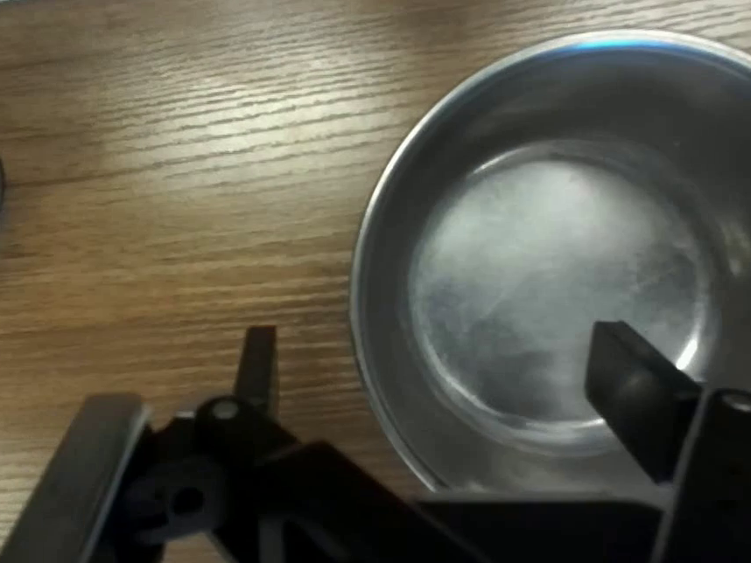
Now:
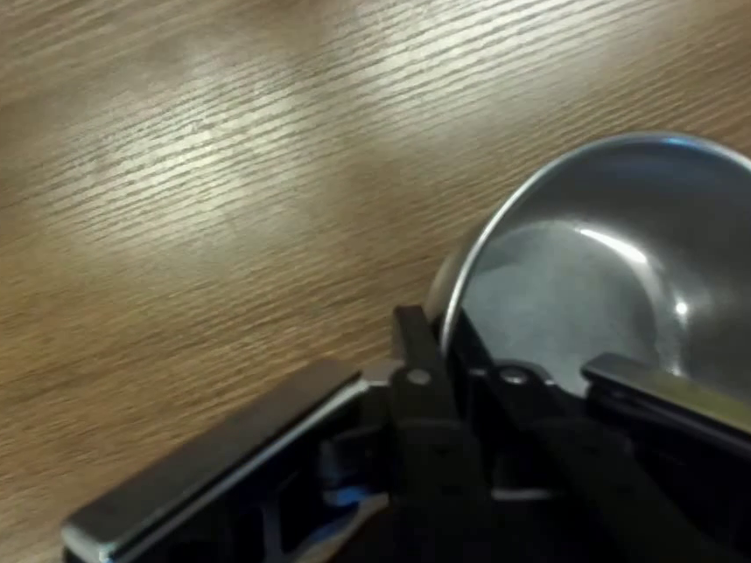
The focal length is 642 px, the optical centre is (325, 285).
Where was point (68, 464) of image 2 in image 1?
out of view
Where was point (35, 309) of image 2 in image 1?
out of view
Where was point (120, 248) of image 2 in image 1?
hidden
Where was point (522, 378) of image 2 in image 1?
on the gripper
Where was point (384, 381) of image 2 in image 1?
on the gripper
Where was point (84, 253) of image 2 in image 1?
hidden
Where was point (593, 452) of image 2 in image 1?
on the gripper
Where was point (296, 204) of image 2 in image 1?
hidden
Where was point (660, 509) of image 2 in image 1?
on the gripper
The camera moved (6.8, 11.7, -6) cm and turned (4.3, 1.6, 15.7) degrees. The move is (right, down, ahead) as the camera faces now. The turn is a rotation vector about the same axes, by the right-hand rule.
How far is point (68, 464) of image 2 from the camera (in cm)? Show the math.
Match in image 1: out of view, so can't triangulate
Estimated depth ≈ 25.7 cm
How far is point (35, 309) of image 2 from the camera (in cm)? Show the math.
Match in image 1: out of view, so can't triangulate
Estimated depth ≈ 26.0 cm
